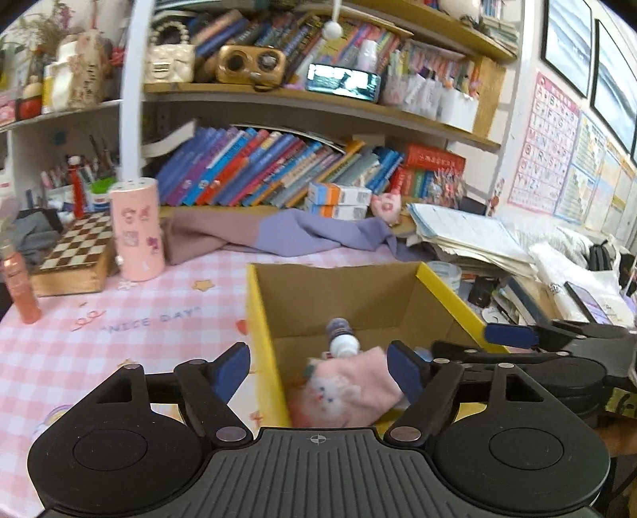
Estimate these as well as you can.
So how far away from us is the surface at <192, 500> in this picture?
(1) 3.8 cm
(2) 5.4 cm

1

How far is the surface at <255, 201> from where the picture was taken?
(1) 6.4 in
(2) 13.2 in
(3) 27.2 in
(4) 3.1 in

3

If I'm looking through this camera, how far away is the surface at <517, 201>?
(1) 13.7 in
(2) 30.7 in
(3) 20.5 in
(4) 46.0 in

4

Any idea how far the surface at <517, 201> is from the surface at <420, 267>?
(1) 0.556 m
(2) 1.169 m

2

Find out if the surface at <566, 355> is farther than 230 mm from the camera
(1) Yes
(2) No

2

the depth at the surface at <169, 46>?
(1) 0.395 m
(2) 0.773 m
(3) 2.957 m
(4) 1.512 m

1

